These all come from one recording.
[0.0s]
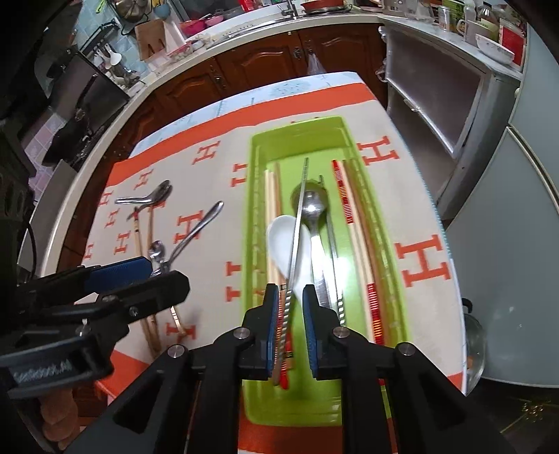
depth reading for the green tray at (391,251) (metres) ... 0.145
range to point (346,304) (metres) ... 0.179
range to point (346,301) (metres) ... 0.180
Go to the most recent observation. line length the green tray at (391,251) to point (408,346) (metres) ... 0.089
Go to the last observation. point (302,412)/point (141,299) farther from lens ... point (302,412)
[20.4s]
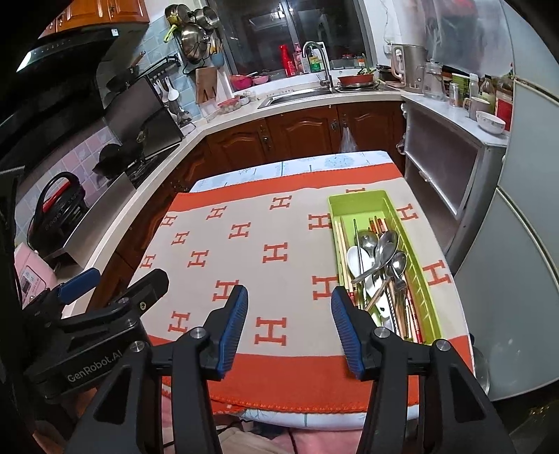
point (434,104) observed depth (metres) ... 0.636
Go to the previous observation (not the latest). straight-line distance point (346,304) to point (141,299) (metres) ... 0.158
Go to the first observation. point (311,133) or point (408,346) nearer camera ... point (408,346)
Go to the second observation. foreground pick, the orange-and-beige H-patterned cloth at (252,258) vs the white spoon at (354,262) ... white spoon
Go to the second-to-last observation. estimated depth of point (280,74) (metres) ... 0.759
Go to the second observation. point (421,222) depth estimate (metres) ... 0.356
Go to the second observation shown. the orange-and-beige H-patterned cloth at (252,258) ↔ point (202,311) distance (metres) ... 0.136
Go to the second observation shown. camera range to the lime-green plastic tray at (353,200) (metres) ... 0.406
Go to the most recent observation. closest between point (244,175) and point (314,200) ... point (314,200)
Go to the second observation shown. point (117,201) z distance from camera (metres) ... 0.529
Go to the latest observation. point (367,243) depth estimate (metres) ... 0.347
